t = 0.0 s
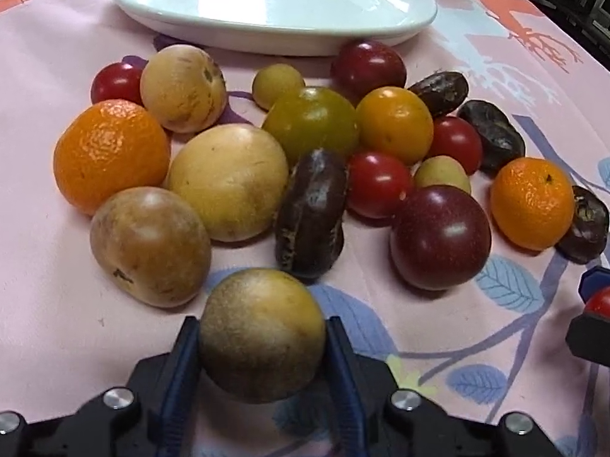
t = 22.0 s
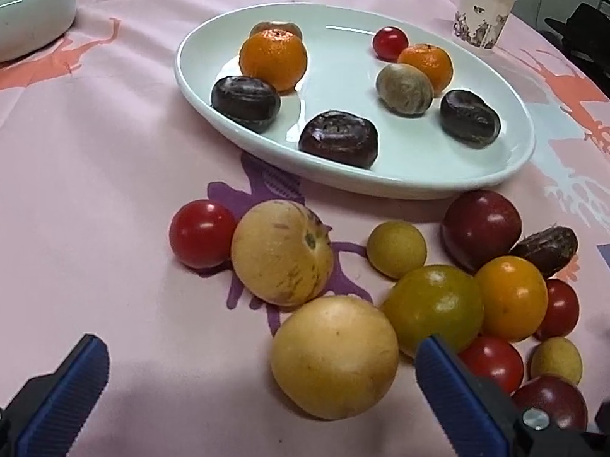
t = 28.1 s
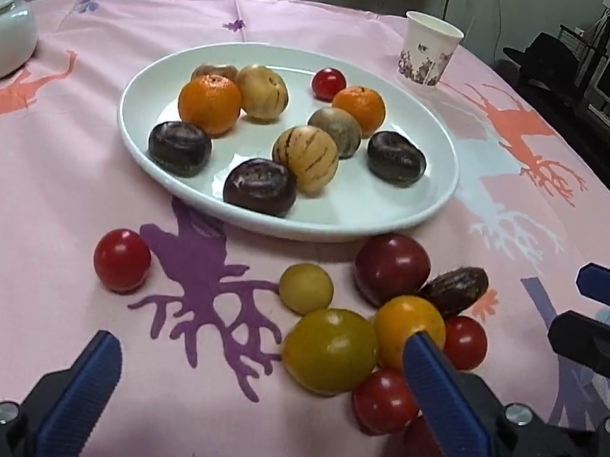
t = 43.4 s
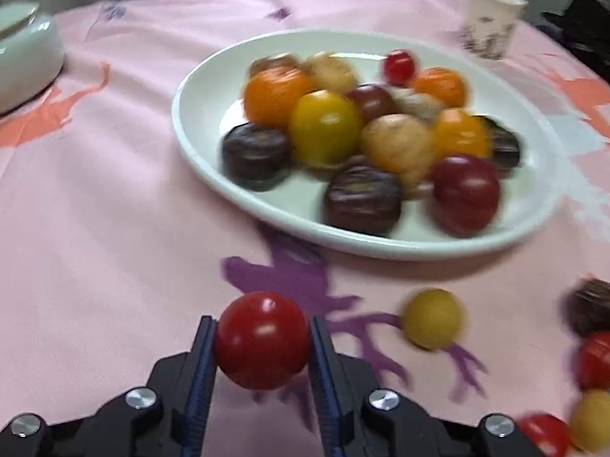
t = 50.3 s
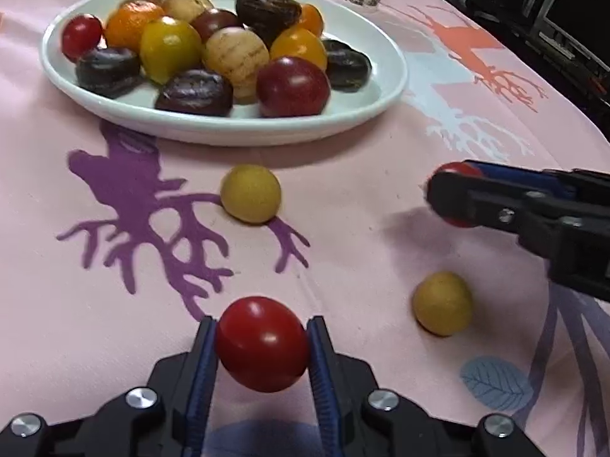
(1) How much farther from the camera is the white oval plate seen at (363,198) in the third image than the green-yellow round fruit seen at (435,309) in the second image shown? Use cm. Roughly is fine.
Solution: 13
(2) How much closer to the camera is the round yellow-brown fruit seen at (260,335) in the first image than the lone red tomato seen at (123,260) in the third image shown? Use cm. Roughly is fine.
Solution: 8
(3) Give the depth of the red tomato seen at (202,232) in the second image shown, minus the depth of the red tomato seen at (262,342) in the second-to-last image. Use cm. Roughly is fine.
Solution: 5
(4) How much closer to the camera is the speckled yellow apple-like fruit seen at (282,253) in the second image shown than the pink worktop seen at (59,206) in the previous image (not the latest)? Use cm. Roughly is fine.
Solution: 7
